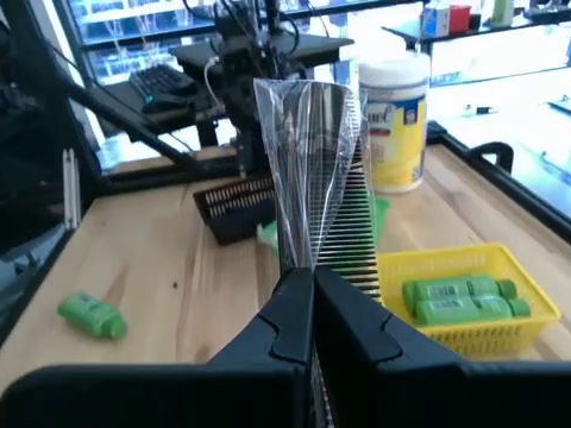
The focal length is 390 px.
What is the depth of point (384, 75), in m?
0.577
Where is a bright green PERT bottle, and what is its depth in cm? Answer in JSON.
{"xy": [477, 284], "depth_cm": 39.1}
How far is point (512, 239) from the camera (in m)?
0.528
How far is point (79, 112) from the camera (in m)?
0.746
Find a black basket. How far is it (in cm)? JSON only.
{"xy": [250, 206], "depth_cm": 64.2}
